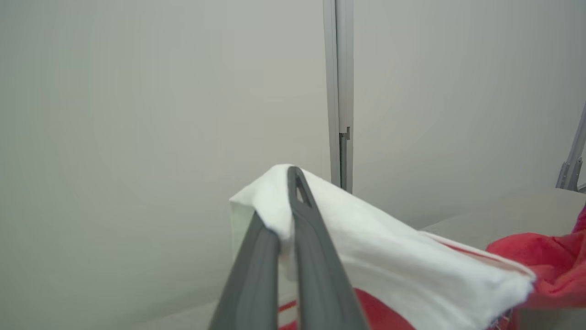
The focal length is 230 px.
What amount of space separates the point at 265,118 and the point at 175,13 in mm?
249

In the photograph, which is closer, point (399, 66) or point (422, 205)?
point (399, 66)

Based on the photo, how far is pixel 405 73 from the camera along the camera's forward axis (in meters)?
0.547

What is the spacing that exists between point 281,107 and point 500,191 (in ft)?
2.825

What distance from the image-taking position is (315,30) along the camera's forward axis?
1.517ft

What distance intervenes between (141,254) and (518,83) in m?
1.144

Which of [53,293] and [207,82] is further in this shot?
[53,293]

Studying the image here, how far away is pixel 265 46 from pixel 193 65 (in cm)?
14.3

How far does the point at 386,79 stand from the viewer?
538 mm

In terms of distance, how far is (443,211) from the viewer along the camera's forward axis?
2.426ft

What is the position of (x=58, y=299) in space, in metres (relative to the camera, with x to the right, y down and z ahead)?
(-0.548, 0.329, 0.486)

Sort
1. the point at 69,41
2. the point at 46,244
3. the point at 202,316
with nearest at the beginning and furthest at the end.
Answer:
the point at 202,316 → the point at 69,41 → the point at 46,244

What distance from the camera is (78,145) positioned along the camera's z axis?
40.9 cm

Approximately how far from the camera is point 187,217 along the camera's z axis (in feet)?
1.670

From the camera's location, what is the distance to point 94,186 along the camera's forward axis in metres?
0.439

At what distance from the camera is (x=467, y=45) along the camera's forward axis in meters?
0.568

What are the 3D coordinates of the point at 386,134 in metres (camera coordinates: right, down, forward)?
(0.245, -0.063, 0.587)

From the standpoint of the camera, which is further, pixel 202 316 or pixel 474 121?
pixel 474 121

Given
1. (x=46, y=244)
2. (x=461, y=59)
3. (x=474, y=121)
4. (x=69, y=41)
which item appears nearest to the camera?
(x=69, y=41)

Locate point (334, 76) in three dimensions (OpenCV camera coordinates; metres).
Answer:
(0.093, -0.183, 0.503)

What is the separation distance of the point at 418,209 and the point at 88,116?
0.865 m

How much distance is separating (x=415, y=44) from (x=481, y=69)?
24.5cm

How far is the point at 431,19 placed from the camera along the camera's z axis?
1.708 feet
